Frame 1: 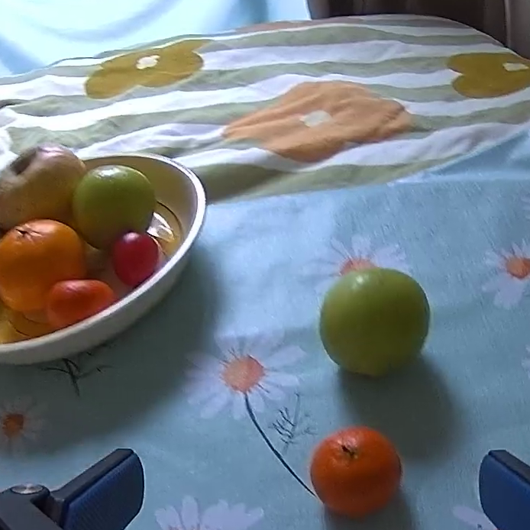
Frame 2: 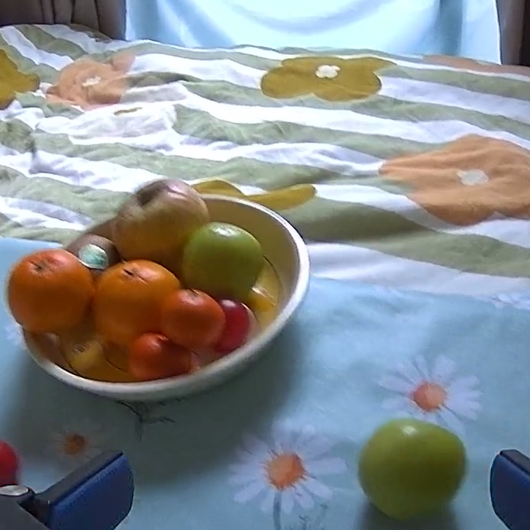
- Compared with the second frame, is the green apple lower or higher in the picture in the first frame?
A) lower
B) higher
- B
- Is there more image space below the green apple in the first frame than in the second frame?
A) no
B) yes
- B
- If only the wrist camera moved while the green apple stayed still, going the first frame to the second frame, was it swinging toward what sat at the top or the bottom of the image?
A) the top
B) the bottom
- A
